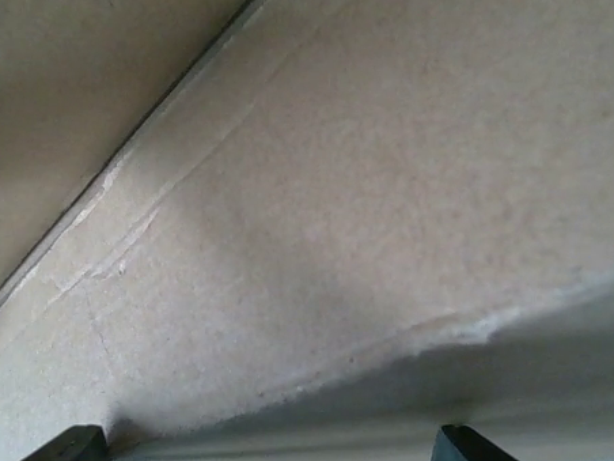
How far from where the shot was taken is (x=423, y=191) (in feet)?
0.229

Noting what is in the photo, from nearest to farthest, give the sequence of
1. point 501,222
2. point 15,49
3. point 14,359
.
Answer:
point 501,222
point 15,49
point 14,359

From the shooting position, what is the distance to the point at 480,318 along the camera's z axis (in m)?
0.062

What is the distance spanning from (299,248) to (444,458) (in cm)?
4.6

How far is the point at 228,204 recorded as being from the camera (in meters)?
0.092

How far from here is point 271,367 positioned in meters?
0.078

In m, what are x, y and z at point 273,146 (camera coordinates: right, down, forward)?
(-0.006, -0.014, 0.089)

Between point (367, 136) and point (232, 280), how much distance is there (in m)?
0.032

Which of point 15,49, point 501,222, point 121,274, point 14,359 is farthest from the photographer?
point 14,359

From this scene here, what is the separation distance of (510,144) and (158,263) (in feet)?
0.218

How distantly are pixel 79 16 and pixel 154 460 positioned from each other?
0.080m

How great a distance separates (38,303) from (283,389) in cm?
9.0

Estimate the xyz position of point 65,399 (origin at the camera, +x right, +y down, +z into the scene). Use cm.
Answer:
(-5.5, 3.8, 11.3)

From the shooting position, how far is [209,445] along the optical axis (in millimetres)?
91

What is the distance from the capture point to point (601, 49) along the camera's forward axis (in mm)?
61

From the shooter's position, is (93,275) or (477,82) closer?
(477,82)

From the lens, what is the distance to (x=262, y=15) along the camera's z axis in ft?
0.321

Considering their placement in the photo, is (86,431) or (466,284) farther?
(86,431)

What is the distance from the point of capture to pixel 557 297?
2.28 inches

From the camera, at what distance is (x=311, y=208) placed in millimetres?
80

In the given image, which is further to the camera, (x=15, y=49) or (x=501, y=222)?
(x=15, y=49)

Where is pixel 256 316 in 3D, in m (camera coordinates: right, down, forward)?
(-0.008, 0.013, 0.082)
